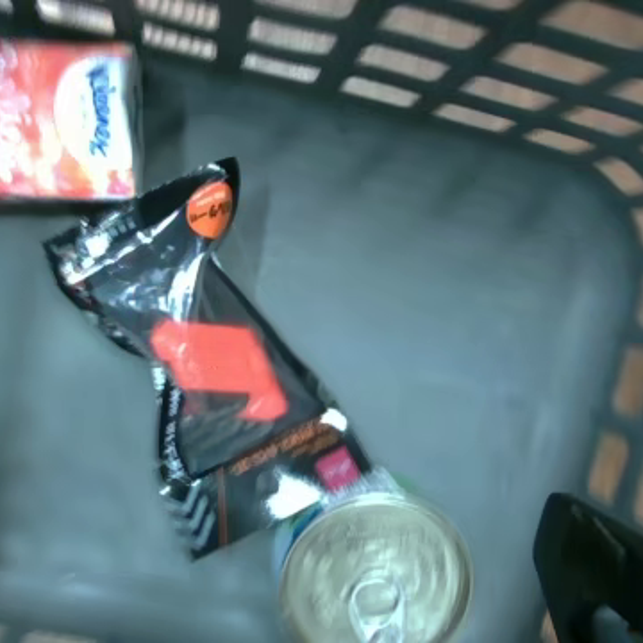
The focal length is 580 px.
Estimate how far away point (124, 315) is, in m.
0.211
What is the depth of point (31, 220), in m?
0.227
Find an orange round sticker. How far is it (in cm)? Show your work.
Location: (208, 206)
Edges: (208, 184), (208, 238)
Size in the image = 238 - 184 = 54 px
Real size ≈ 1.9 cm
Distance = focal length * real size / size in the image = 580 * 1.9 / 54 = 20.4 cm
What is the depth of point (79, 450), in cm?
23.8
